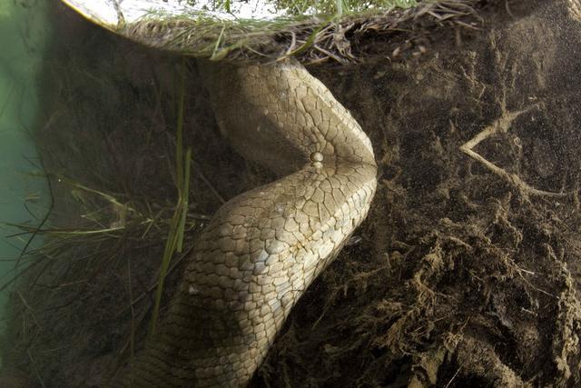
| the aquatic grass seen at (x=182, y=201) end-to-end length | 35 centimeters |
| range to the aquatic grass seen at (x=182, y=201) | 58 centimeters |
